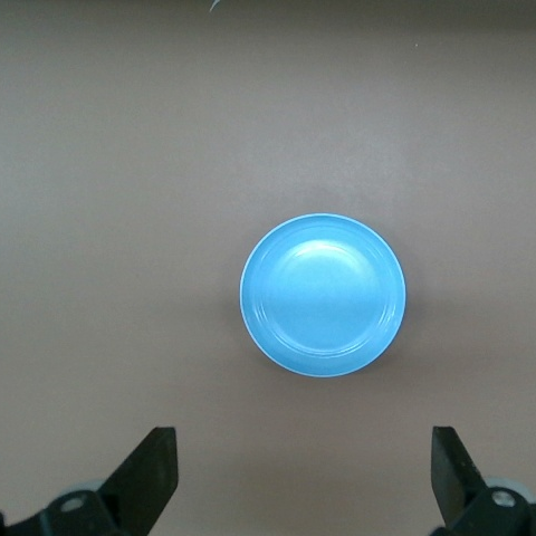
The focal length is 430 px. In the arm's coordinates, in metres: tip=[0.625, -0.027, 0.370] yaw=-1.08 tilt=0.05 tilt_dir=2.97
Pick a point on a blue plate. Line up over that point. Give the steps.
Blue plate: pixel (323, 289)
Where the gripper would land: (333, 285)
Gap right in the image ≈ -0.013 m
Gap up in the image ≈ -0.005 m
Image right, in the arm's axes = (cos(yaw), sin(yaw)) = (cos(-1.08), sin(-1.08)) = (0.471, -0.882)
Image up, in the arm's axes = (-sin(yaw), cos(yaw)) = (0.882, 0.471)
Move = gap right × image right + gap up × image up = -0.013 × (0.471, -0.882) + (-0.005) × (0.882, 0.471) = (-0.011, 0.009) m
Goal = tip + move = (0.625, -0.027) + (-0.011, 0.009) = (0.614, -0.018) m
Length of the move = √((-0.011)² + 0.009²) = 0.014 m
Already lined up (within 0.02 m)? 0.014 < 0.02, so yes
